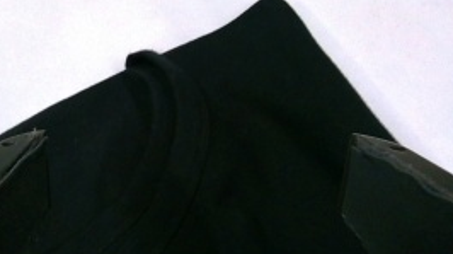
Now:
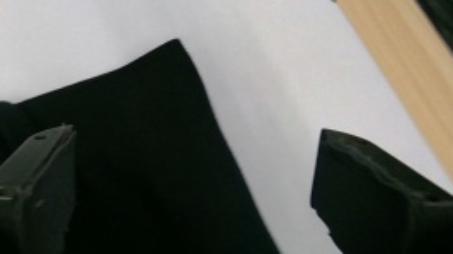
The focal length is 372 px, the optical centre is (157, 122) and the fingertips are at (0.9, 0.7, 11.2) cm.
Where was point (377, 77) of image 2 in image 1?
out of view
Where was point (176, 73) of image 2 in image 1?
[280, 21]
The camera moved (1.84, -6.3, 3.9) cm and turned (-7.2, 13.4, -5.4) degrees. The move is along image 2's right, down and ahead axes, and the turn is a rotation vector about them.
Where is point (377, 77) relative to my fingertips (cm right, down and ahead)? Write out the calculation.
Match in image 1: out of view, so can't triangulate
Estimated depth ≈ 22.4 cm
Right of the camera = (x − centre x) × depth ÷ focal length = (377 − 157) × 22.4 ÷ 372 = 13.2 cm
Down from the camera = (y − centre y) × depth ÷ focal length = (77 − 122) × 22.4 ÷ 372 = -2.7 cm
Offset = (right, down, depth) − fingertips = (13.2, -2.7, 22.4) − (0.9, 0.7, 11.2) = (12.3, -3.4, 11.2) cm
Would the fingertips close on that exact spot? no
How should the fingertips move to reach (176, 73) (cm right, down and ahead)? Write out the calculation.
Match in image 1: (280, 21)
Lens distortion: small
Corrected for the turn = (280, 21) rotated by (7.2, -13.4, 5.4) degrees = (203, -17)
Parallax in y = -17 − 73 = -90 px
Pixels from centre = -17 − 122 = -139 px
Depth = (focal length × move down − pixels from centre × move ahead) ÷ parallax = (372 × (-6.3) − (-139) × 3.9) ÷ (-90) = (-2343.6 − (-542.1)) ÷ (-90) = -1801.5 ÷ (-90) = 20.0 cm
Right of the camera = (x − centre x) × depth ÷ focal length = (176 − 157) × 20.0 ÷ 372 = 1.0 cm
Down from the camera = (y − centre y) × depth ÷ focal length = (73 − 122) × 20.0 ÷ 372 = -2.6 cm
Offset = (right, down, depth) − fingertips = (1.0, -2.6, 20.0) − (0.9, 0.7, 11.2) = (0.1, -3.3, 8.8) cm
Would the fingertips close on that exact spot? no
